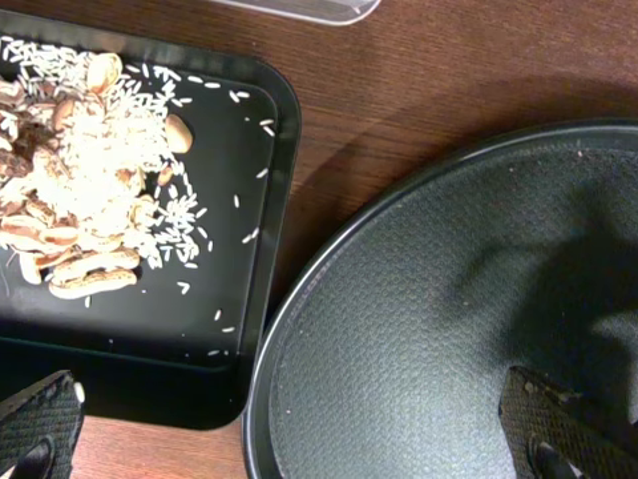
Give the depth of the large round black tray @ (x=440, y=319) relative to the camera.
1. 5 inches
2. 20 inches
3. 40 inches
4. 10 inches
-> 4
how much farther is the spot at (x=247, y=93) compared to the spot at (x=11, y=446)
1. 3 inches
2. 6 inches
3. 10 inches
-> 2
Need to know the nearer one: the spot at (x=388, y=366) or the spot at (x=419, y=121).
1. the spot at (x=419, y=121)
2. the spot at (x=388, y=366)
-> 1
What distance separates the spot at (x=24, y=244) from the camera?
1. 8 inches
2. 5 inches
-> 1
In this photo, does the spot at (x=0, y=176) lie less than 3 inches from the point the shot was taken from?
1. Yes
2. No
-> 2
